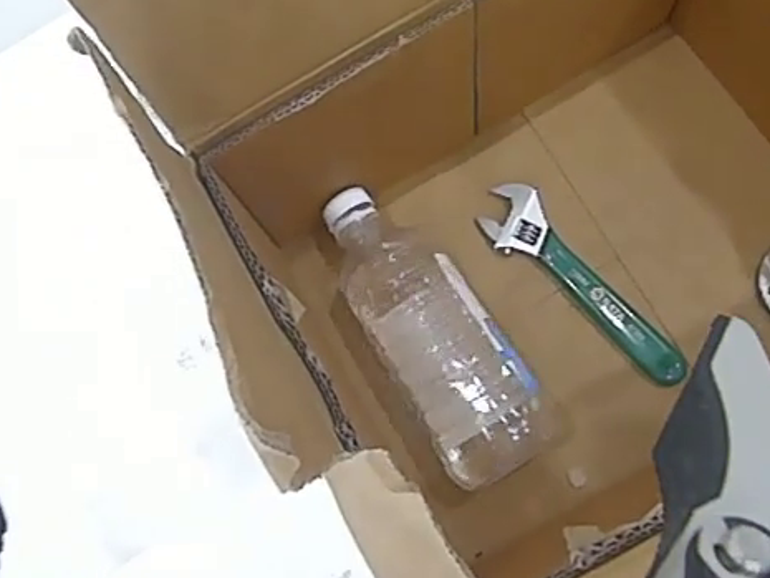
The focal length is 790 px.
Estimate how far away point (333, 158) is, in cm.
43.1
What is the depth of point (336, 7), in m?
0.338
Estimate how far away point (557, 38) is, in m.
0.440
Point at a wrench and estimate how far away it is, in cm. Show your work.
Location: (524, 232)
Edges: (508, 212), (663, 385)
Apparent span = √((663 − 508)² + (385 − 212)²) = 232 px
Actual span ≈ 13.5 cm
Depth = focal length × actual span ÷ apparent span = 790 × 13.5 ÷ 232 = 46.0 cm
